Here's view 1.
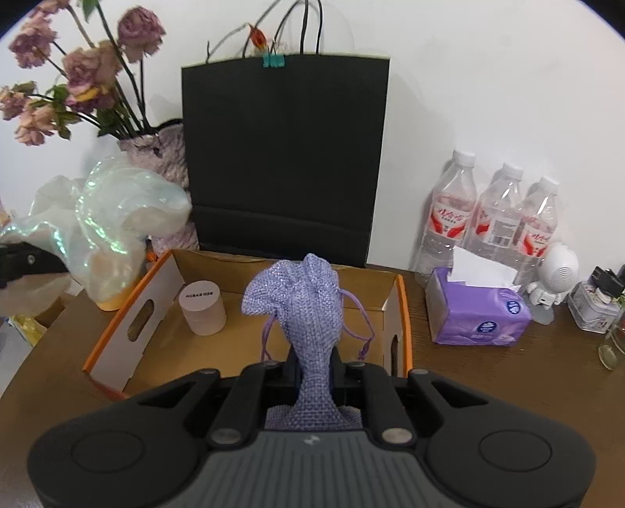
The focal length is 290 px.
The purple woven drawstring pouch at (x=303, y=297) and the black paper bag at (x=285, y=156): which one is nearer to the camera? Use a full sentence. It looks like the purple woven drawstring pouch is nearer.
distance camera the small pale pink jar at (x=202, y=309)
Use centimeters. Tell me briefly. Somewhere near 33.7 centimetres.
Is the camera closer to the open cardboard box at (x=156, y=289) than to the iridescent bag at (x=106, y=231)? Nope
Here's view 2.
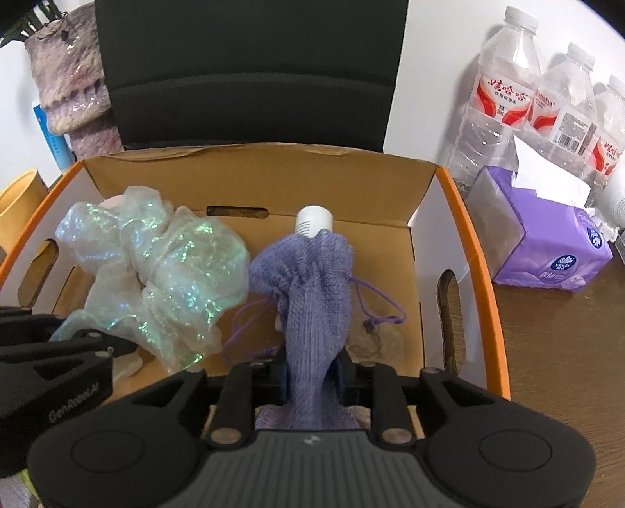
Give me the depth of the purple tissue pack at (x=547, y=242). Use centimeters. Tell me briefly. Its depth is about 17.0 centimetres.
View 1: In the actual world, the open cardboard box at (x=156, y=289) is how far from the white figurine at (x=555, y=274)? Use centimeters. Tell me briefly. Around 60.9 centimetres.
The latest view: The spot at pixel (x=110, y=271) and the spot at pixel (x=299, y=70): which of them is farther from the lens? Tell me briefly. I think the spot at pixel (x=299, y=70).
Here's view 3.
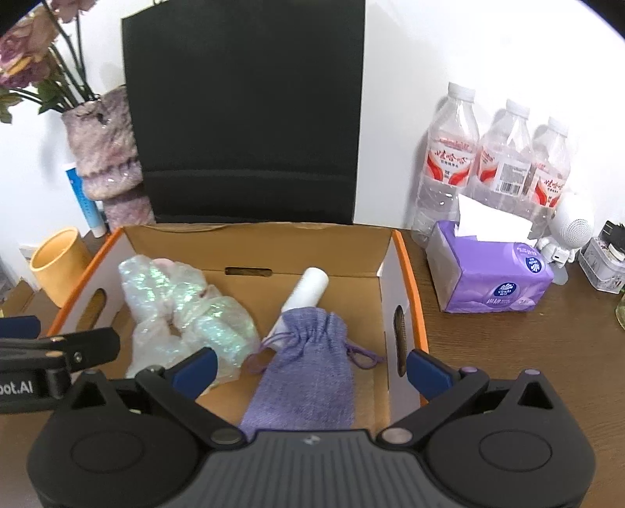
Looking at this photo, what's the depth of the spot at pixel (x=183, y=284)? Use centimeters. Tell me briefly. 24.0 centimetres.
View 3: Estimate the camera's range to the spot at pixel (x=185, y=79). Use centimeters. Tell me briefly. That's 21.1 centimetres.
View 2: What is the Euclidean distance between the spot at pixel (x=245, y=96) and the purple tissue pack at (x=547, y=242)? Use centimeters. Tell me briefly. About 25.6 centimetres, straight-line.
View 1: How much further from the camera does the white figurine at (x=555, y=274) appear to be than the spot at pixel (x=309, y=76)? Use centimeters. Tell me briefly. It's 9.9 centimetres farther away.
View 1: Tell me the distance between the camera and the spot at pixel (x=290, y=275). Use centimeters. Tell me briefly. It's roughly 15.9 centimetres from the lens.
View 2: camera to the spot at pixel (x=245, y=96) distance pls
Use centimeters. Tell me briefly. Somewhere near 18.0 centimetres.
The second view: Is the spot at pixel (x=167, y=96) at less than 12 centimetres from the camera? Nope
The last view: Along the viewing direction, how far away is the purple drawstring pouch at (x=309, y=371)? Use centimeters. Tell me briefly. I'd say 23.2 centimetres.
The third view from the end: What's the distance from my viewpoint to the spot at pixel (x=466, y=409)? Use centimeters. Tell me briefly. Roughly 6.1 centimetres from the viewpoint.
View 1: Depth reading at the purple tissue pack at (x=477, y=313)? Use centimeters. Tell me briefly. About 32.3 centimetres from the camera.
